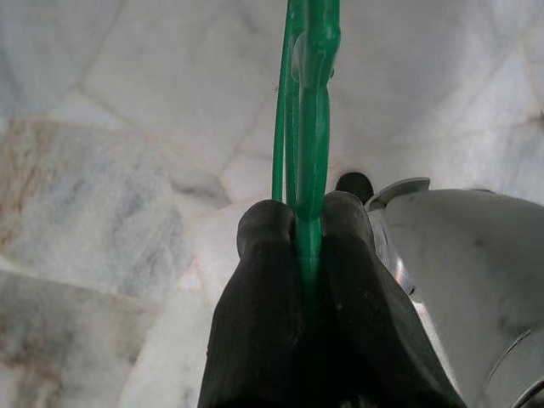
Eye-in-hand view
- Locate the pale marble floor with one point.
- (128, 170)
